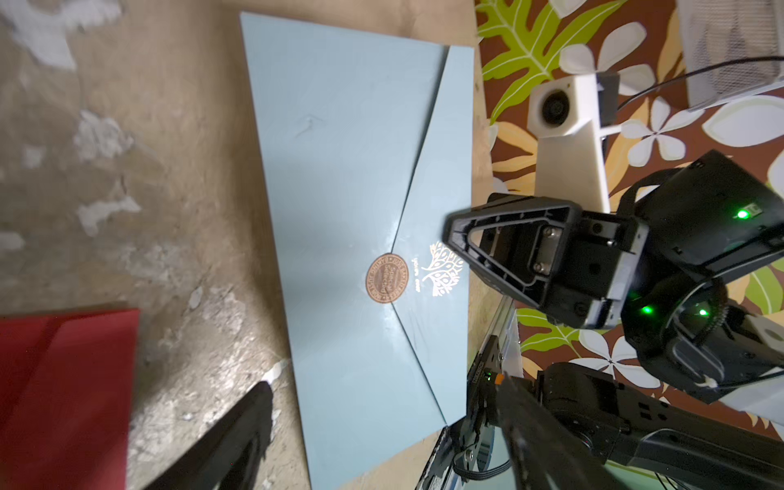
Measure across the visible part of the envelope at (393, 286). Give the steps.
True size: about 22.0 cm
Endpoints: (356, 31), (416, 441)
Size in pixels = sqrt((416 - 356)^2 + (441 - 31)^2) = 414 px
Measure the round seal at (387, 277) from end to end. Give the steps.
True size: about 2.5 cm
Endpoints: (375, 300), (399, 256)
Size in pixels = sqrt((399 - 375)^2 + (300 - 256)^2) = 50 px
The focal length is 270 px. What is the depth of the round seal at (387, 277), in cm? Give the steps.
Distance = focal length * true size / size in pixels = 270 * 2.5 / 50 = 13.5 cm
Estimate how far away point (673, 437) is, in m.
0.27
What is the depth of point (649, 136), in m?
0.45
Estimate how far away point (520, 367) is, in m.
0.63
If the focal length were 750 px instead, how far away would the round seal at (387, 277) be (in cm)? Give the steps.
Distance = focal length * true size / size in pixels = 750 * 2.5 / 50 = 37.5 cm
